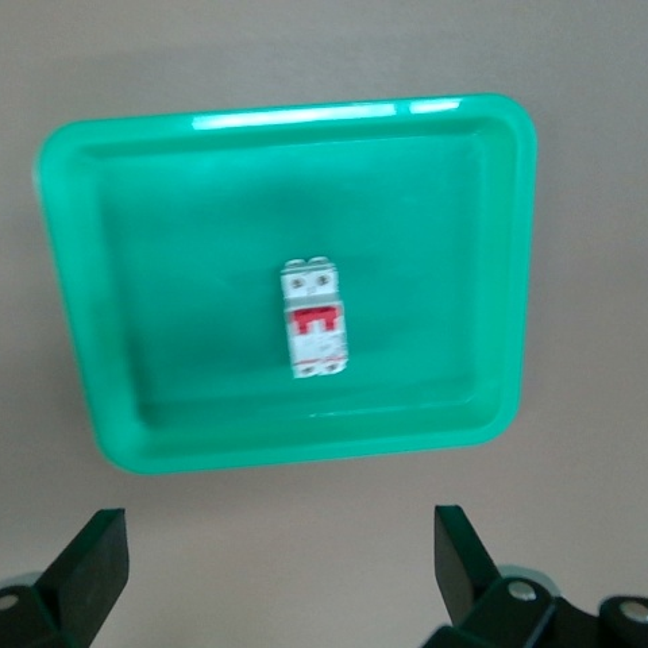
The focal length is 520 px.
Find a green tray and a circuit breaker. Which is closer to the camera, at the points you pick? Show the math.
Green tray: at (97, 270), depth ≈ 37.8 cm
Circuit breaker: at (315, 320), depth ≈ 33.8 cm
Compare the depths: 33.8 < 37.8
Closer to the camera: circuit breaker
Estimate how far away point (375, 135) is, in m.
0.364
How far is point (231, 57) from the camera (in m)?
0.345
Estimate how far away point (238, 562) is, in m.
0.483
